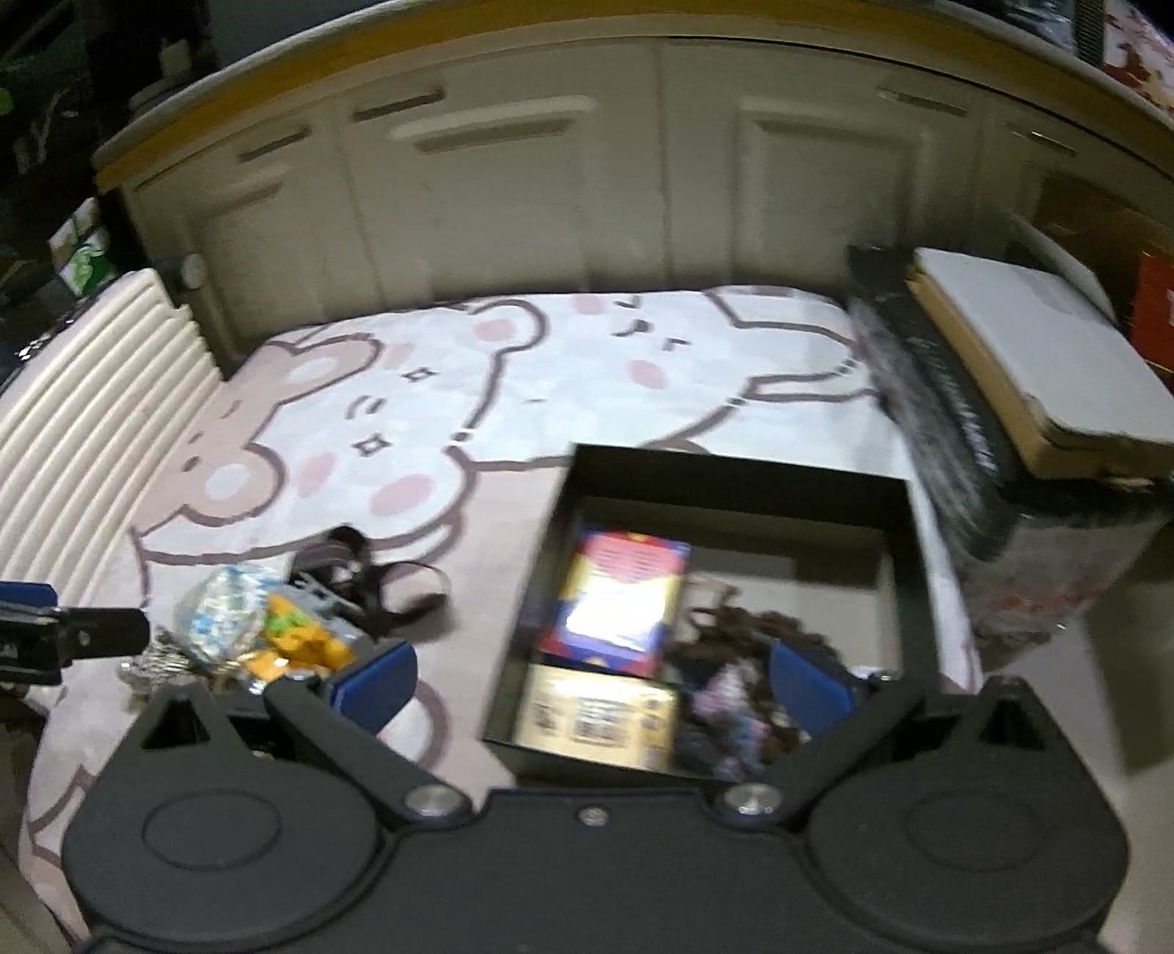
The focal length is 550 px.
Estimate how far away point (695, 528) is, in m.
0.334
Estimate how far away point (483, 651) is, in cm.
30.3
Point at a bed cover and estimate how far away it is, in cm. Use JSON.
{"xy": [430, 428], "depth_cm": 43.9}
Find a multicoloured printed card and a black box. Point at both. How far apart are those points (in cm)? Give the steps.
Multicoloured printed card: pixel (617, 601), depth ≈ 29.4 cm
Black box: pixel (845, 528), depth ≈ 31.2 cm
Gap across the image ≈ 14.7 cm
Depth gap = 31.2 − 29.4 = 1.8 cm
Distance = √(gap across the image² + depth gap²) = √(14.7² + 1.8²) = 14.8 cm
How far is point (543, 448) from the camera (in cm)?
41.1
